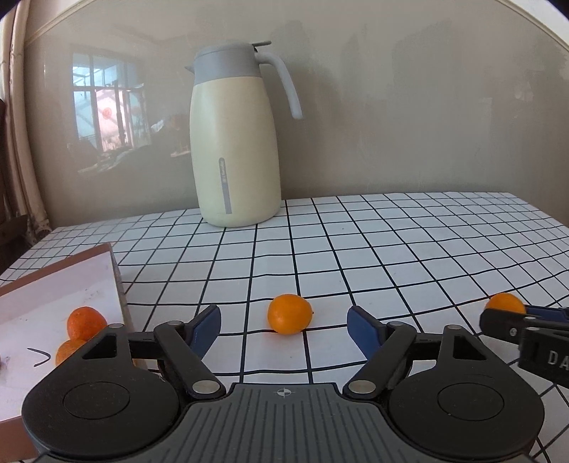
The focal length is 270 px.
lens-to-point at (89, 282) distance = 256 millimetres.
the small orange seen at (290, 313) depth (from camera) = 189 millimetres.
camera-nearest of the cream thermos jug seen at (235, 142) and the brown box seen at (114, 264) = The brown box.
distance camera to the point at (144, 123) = 430 millimetres.
